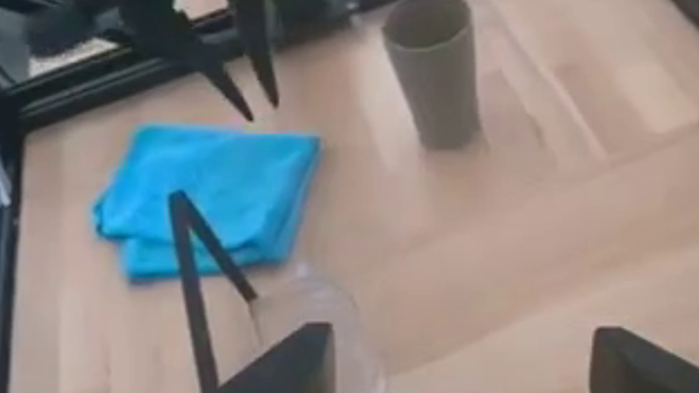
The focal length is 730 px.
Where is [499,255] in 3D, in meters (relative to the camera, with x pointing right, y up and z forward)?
(0.114, -0.045, 0.545)

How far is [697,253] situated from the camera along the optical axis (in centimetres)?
50.2

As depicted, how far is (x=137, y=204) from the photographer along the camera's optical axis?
0.731 m

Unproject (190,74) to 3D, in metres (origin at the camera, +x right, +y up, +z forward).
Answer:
(-0.179, 0.138, 0.859)

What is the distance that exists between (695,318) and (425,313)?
188mm

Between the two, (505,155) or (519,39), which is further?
(519,39)

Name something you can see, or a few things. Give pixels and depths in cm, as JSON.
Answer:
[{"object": "olive cup", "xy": [434, 65], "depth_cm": 59.7}]

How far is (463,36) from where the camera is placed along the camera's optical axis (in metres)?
0.580

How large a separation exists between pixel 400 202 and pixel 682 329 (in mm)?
274

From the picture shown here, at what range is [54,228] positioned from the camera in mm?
756

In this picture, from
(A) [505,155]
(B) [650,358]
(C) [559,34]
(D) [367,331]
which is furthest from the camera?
(C) [559,34]

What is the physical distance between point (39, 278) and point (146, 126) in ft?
0.632

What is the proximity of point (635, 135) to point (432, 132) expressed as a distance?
182mm

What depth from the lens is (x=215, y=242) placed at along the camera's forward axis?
20.85 inches

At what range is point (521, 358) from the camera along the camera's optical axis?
487 millimetres

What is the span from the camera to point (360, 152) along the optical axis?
0.712m

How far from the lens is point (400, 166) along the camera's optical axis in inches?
27.09

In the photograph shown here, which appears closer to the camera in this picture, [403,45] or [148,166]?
[403,45]
